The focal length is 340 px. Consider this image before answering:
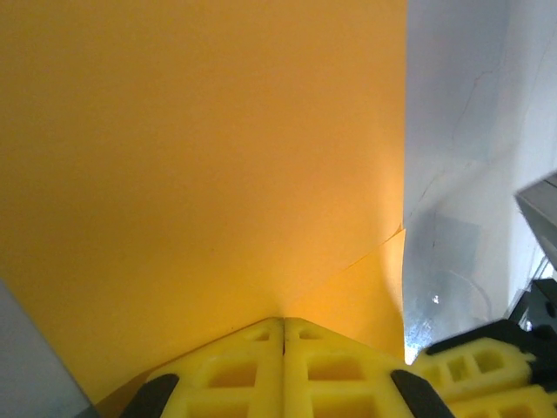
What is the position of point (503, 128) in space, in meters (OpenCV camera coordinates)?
(0.132, -0.047, 0.199)

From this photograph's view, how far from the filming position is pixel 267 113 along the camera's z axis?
0.074 meters

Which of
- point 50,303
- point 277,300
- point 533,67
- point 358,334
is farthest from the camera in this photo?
point 533,67

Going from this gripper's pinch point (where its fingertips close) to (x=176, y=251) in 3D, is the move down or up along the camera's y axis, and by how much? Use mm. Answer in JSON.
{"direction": "up", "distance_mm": 27}

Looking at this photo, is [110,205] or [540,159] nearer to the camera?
[110,205]

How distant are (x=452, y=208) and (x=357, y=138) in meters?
0.097

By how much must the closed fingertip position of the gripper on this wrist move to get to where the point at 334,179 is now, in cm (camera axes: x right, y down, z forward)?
(1.4, -4.3, 0.3)

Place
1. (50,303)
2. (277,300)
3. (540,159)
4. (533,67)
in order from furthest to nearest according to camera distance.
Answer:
(540,159)
(533,67)
(277,300)
(50,303)

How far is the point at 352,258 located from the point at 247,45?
73 mm

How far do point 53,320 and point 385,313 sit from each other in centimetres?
11.9

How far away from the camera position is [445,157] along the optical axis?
148 millimetres

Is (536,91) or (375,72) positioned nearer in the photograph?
(375,72)

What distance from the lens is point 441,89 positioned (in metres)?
0.131

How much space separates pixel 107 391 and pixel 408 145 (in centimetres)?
11.4

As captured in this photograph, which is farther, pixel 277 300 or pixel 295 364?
pixel 277 300

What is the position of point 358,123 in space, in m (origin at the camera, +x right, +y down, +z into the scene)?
(0.023, -0.024, 0.098)

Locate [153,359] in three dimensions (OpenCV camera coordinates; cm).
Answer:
(-2.5, 3.0, 6.9)

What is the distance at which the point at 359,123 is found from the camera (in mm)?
99

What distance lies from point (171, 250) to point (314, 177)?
0.042 metres

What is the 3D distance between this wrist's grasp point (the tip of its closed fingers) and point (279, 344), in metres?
0.019

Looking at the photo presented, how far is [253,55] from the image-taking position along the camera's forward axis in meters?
0.068

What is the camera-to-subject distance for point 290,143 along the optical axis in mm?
81

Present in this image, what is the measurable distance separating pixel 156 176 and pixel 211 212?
0.047 feet

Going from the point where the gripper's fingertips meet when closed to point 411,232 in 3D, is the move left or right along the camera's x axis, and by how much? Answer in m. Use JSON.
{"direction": "right", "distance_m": 0.053}

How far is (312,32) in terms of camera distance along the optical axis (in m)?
0.078

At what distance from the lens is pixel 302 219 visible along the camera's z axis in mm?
91

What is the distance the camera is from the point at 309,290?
0.099m
